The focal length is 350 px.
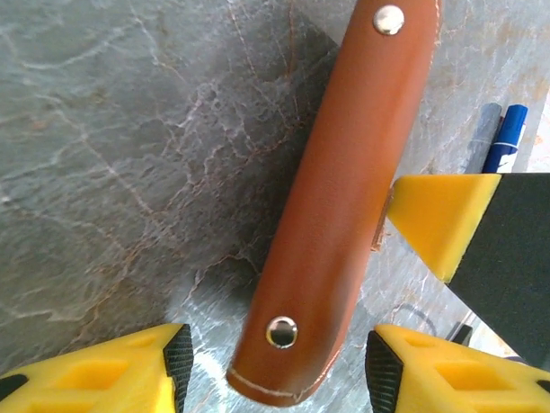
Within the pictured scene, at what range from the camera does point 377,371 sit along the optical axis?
0.277ft

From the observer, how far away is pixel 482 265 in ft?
0.331

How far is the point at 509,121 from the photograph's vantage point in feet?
0.946

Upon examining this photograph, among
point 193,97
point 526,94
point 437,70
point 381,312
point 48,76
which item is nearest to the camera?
point 48,76

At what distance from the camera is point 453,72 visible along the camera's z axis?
193 mm

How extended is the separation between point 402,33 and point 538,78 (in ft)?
1.285

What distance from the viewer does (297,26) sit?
10.0 cm

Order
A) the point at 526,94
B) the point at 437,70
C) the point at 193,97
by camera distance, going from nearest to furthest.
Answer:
the point at 193,97, the point at 437,70, the point at 526,94

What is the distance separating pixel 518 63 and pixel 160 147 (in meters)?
0.329

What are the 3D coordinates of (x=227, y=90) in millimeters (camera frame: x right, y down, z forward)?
(-12, -29, 88)

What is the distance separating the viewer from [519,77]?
0.308 meters

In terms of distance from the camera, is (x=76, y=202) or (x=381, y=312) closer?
(x=76, y=202)

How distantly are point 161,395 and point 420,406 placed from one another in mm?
50

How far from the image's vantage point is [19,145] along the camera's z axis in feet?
0.197

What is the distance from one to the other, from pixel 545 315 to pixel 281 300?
2.84 inches

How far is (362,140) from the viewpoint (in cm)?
8.2

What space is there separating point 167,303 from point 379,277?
5.26 inches

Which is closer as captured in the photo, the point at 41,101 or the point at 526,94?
the point at 41,101

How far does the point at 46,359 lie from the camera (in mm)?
73

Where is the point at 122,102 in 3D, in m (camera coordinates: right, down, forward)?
(-0.031, -0.021, 0.071)

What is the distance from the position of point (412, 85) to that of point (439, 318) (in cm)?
30.1

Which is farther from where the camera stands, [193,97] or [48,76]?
[193,97]

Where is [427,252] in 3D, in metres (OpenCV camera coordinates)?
(0.047, 0.014, 0.110)
